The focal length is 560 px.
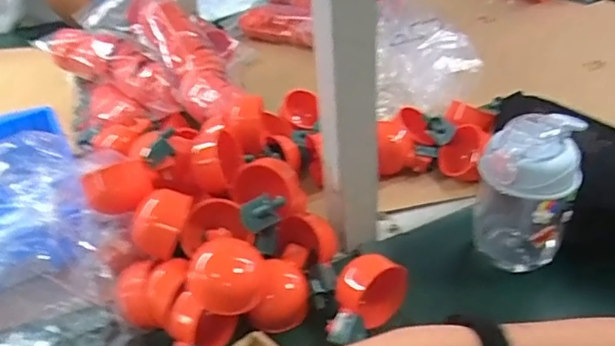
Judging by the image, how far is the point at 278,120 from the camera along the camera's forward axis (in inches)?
29.07

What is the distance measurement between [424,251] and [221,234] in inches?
8.02

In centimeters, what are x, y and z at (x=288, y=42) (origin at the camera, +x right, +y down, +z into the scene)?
(-3.4, -23.9, 102.6)

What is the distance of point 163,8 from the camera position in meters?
0.75

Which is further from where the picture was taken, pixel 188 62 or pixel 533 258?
pixel 188 62

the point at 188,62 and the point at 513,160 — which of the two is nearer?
the point at 513,160

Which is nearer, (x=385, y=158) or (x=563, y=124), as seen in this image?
(x=563, y=124)

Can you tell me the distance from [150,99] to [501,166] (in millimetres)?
486

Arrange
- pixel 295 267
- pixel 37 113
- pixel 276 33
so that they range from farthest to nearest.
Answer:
pixel 276 33 > pixel 37 113 > pixel 295 267

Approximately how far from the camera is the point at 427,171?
2.210 ft

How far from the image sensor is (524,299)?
0.54 m

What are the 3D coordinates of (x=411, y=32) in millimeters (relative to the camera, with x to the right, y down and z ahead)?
(144, -196, 783)

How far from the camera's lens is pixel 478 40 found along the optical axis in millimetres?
1149

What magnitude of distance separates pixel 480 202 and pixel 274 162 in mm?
245

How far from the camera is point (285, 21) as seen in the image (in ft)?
3.30

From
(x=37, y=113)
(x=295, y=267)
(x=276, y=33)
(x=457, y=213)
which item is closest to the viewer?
(x=295, y=267)

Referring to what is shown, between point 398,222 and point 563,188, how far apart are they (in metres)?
0.19

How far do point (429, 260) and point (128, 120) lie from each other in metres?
0.44

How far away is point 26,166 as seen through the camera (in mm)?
512

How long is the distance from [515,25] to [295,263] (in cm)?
81.3

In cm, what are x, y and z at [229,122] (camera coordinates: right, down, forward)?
(-8.7, -5.6, 62.7)

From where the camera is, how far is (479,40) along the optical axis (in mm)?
1152

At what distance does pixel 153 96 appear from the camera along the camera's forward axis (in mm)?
763
